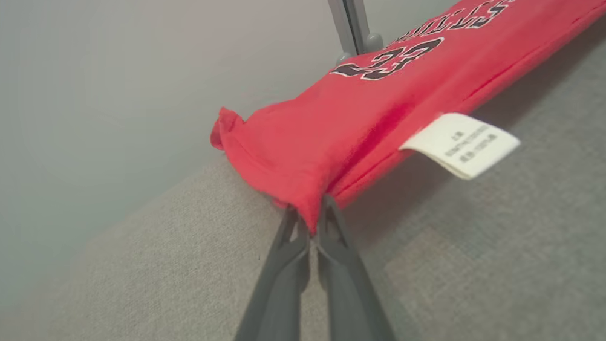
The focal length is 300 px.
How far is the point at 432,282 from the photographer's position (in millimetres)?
135

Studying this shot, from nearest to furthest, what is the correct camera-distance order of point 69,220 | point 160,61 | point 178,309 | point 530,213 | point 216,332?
point 530,213
point 216,332
point 178,309
point 160,61
point 69,220

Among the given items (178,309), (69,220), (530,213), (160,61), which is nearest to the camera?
(530,213)

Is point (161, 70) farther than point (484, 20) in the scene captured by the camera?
Yes

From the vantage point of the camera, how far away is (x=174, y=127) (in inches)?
20.63

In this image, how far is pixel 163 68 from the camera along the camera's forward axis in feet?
1.545

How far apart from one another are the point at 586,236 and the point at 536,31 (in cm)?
11.8

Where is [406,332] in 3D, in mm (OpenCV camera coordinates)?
(46, 72, 126)

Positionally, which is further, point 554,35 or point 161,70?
point 161,70

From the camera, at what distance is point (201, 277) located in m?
0.194

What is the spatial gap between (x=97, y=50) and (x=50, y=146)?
0.536 ft

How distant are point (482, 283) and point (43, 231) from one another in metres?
0.653

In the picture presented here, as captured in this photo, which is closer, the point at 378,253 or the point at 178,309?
the point at 378,253

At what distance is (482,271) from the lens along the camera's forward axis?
130 mm

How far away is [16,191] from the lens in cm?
46.2

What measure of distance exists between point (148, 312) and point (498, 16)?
299 millimetres

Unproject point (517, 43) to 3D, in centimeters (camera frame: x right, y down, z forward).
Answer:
(12.2, -7.2, 16.2)

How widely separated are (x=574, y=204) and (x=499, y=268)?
51mm

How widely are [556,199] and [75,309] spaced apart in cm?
32.5

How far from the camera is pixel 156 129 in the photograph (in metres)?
0.513

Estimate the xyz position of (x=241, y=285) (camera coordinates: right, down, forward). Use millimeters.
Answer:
(-37, 68, 177)

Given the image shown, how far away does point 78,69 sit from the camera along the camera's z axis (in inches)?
16.67

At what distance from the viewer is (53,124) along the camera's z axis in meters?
0.443
